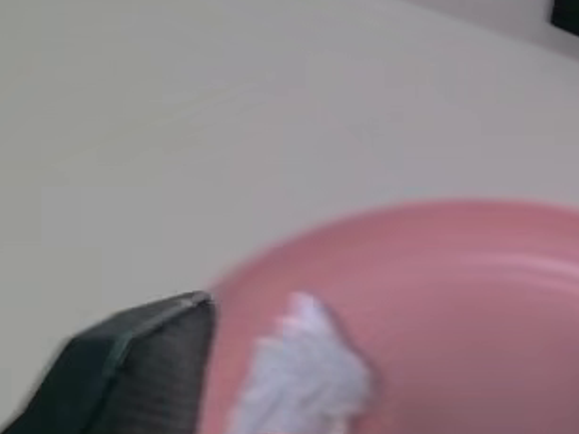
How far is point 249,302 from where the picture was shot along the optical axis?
0.715 ft

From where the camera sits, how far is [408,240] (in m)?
0.244

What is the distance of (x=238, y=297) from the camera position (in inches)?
8.61

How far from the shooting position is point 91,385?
7.0cm

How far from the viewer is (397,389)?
21.0cm

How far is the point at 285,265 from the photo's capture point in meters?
0.229

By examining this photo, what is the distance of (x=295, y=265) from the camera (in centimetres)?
23.0

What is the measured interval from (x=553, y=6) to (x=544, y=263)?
0.723 feet

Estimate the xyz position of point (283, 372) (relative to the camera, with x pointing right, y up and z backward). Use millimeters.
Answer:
(-1, -44, -210)

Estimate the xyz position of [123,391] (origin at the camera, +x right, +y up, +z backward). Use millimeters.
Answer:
(-16, -17, -72)

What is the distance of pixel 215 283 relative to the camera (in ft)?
0.823

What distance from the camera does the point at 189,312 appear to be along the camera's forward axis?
0.307 ft

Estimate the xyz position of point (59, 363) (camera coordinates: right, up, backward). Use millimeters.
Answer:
(-22, -14, -74)
